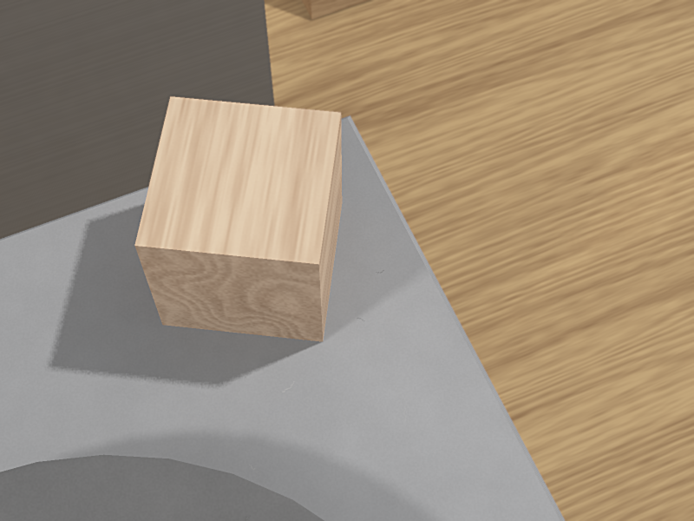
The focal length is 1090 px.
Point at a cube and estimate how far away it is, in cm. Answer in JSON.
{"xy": [243, 218], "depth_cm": 33.0}
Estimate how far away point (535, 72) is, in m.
1.440
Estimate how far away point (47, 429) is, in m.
0.356
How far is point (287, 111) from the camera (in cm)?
34.9
